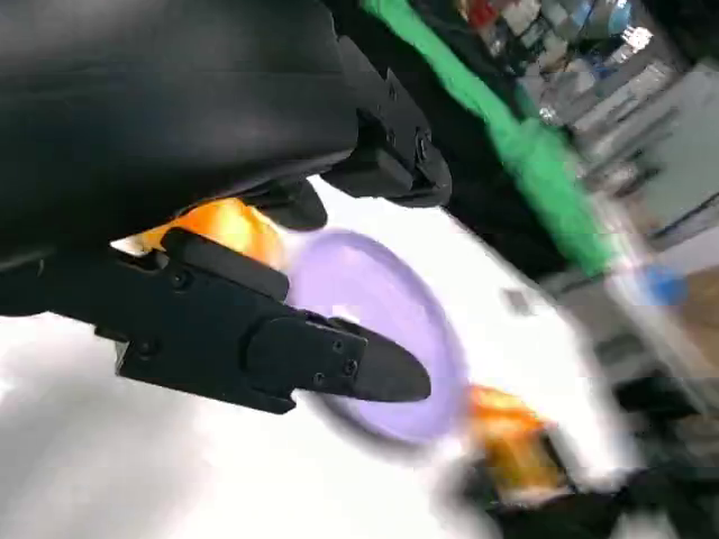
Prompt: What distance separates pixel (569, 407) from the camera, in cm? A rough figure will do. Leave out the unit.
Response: 63

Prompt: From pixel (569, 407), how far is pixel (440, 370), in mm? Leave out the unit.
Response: 330

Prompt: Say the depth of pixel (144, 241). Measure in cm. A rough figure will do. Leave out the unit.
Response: 27

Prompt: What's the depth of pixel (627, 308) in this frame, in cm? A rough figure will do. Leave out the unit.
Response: 98

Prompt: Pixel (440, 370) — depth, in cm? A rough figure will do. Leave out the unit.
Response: 41

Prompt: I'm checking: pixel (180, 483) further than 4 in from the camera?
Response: yes

